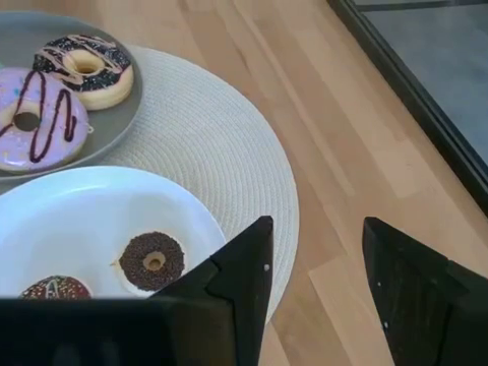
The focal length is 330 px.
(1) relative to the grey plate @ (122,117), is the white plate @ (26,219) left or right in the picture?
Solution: Left
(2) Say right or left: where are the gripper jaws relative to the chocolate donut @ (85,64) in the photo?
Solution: Right
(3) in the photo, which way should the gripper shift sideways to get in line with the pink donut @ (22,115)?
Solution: Left
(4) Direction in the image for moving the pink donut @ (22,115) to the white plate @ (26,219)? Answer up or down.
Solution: Down
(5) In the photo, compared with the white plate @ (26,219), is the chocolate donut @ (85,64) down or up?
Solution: Up
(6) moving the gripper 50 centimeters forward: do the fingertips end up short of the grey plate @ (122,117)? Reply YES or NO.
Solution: NO
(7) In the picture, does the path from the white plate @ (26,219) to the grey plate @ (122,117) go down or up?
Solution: Up
